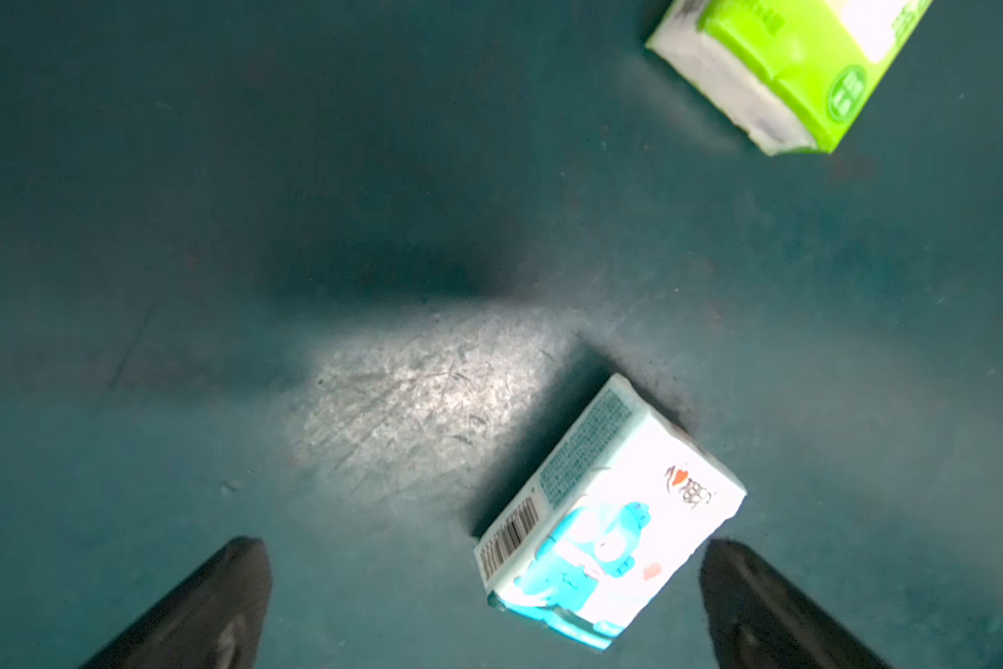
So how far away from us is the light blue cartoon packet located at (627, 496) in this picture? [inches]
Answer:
Close to 5.2 in.
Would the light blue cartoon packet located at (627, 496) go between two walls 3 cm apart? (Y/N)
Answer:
N.
